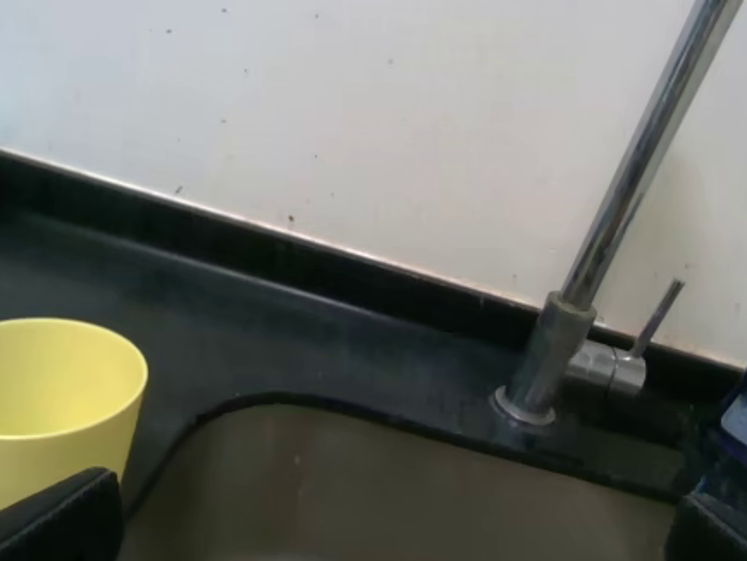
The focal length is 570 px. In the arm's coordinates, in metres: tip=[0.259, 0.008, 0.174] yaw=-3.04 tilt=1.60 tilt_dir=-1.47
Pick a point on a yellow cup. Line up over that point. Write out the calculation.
Yellow cup: pixel (28, 413)
Going straight down, the gripper lands: below the picture
Offset right in the picture ~ -0.145 m
Offset up in the picture ~ 0.133 m
Picture right, in the arm's axes = (cos(yaw), sin(yaw)) = (cos(-3.04), sin(-3.04)) = (-0.995, -0.101)
Picture up, in the arm's axes = (-sin(yaw), cos(yaw)) = (0.101, -0.995)
Move = offset right * picture right + offset up * picture up = -0.145 * (-0.995, -0.101) + 0.133 * (0.101, -0.995) = (0.158, -0.118) m
Goal = tip + move = (0.259, 0.008) + (0.158, -0.118) = (0.417, -0.110) m
Distance to move = sqrt(0.158**2 + (-0.118)**2) = 0.197 m
Lined up to begin with (within 0.02 m)? 0.197 >= 0.02, so no
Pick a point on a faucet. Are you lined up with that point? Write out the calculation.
Faucet: pixel (605, 258)
Going straight down, the gripper lands: below the picture
Offset right in the picture ~ 0.156 m
Offset up in the picture ~ 0.304 m
Picture right, in the arm's axes = (cos(yaw), sin(yaw)) = (cos(-3.04), sin(-3.04)) = (-0.995, -0.101)
Picture up, in the arm's axes = (-sin(yaw), cos(yaw)) = (0.101, -0.995)
Move = offset right * picture right + offset up * picture up = 0.156 * (-0.995, -0.101) + 0.304 * (0.101, -0.995) = (-0.125, -0.318) m
Goal = tip + move = (0.259, 0.008) + (-0.125, -0.318) = (0.134, -0.310) m
Distance to move = sqrt((-0.125)**2 + (-0.318)**2) = 0.342 m
Lined up (within 0.02 m)? 0.342 >= 0.02, so no
